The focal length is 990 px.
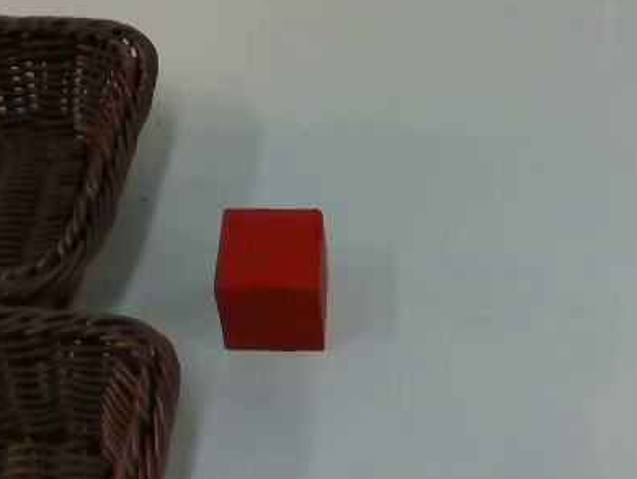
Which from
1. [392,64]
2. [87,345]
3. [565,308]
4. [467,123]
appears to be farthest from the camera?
[392,64]

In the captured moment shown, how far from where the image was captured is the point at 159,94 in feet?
2.041

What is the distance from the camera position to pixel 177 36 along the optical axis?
661mm

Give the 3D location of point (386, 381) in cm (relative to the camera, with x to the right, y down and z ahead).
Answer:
(3.2, 6.7, 46.5)

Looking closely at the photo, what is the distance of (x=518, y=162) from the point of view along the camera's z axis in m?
0.568

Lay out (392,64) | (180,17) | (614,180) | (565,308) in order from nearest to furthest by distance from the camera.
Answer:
(565,308) → (614,180) → (392,64) → (180,17)

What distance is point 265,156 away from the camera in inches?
22.83

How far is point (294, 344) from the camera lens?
47.7 cm

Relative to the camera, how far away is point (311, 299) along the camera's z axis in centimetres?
45.2

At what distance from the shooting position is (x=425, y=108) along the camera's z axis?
23.77 inches

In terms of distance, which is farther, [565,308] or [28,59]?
[28,59]

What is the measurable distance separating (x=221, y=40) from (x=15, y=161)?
0.166m

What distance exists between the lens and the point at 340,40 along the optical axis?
655 millimetres

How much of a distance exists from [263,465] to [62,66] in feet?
0.837

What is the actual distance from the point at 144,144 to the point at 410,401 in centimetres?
23.4

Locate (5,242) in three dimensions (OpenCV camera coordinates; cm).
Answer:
(-15.7, 0.2, 51.6)

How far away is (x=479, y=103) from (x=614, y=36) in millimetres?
114

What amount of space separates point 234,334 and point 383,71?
0.232 meters

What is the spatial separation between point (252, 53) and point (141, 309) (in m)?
0.216

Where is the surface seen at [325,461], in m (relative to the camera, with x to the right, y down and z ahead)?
(0.003, 0.099, 0.437)

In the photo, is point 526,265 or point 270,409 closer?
point 270,409

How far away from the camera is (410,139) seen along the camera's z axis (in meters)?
0.584

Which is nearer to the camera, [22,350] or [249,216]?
[22,350]
